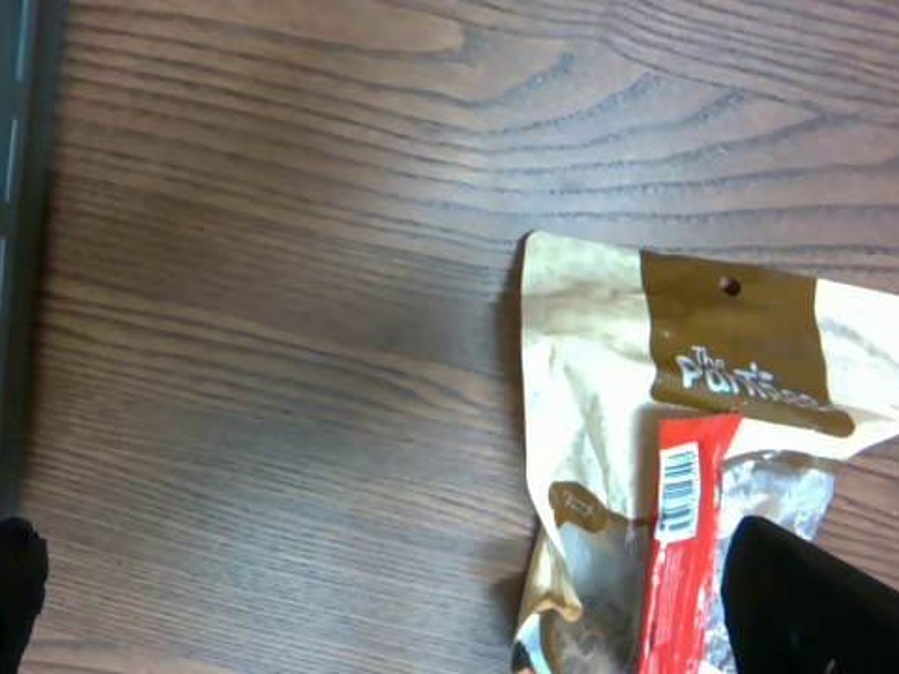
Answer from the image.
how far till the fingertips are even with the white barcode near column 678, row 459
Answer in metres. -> Roughly 0.094 m
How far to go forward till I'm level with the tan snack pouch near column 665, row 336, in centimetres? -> Roughly 12.3 cm
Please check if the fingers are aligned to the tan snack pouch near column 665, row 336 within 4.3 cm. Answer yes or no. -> No
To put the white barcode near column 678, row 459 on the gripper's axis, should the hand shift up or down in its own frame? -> Down
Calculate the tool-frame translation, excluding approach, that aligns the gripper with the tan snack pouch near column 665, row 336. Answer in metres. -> 0.105 m to the right; 0.021 m down
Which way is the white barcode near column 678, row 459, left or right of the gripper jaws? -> Right
